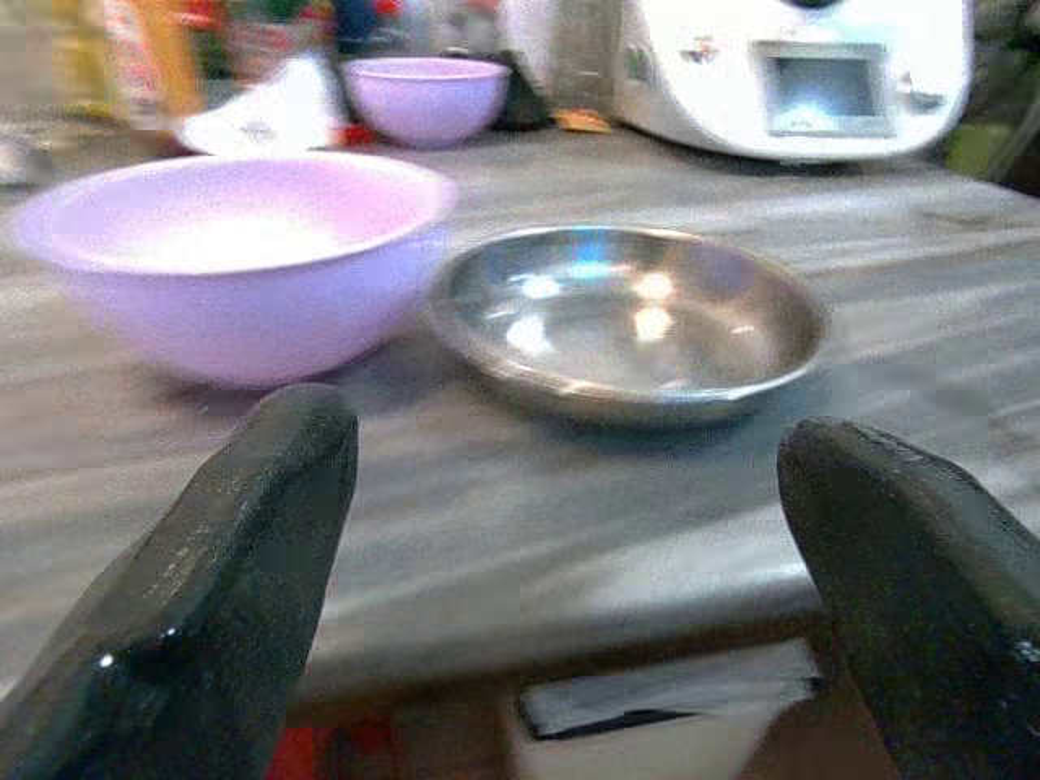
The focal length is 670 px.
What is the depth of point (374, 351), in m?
0.28
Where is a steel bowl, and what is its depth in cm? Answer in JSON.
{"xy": [626, 317], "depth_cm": 30.7}
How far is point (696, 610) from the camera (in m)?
0.19
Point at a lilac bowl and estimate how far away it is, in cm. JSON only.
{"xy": [234, 251], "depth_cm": 29.7}
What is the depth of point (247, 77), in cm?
58.9
